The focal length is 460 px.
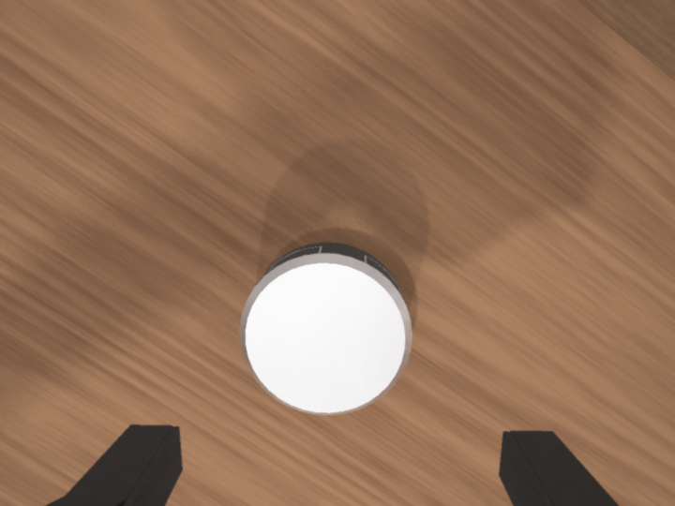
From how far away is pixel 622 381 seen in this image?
0.855 feet

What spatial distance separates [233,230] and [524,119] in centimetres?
16.0

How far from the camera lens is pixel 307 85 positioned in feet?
0.757

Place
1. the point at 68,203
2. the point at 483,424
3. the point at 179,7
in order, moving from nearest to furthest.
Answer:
the point at 179,7
the point at 68,203
the point at 483,424

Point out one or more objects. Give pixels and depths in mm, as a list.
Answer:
- can [326, 329]: 222 mm

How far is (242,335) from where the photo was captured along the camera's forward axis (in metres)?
0.226

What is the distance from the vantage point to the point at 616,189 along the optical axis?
23.8 centimetres

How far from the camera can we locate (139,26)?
227 millimetres

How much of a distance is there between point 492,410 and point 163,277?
20.2 centimetres

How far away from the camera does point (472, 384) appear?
10.38 inches

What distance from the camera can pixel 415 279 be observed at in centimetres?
25.1

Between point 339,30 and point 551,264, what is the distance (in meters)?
0.163

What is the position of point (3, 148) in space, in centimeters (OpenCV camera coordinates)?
(-17.5, -5.5, 24.2)

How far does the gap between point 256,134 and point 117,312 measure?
0.127m

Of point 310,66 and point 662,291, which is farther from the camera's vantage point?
point 662,291

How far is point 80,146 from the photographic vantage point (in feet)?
0.789

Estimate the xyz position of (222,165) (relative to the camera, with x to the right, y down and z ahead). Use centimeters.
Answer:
(-6.0, -4.6, 24.1)

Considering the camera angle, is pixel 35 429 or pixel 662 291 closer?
pixel 662 291
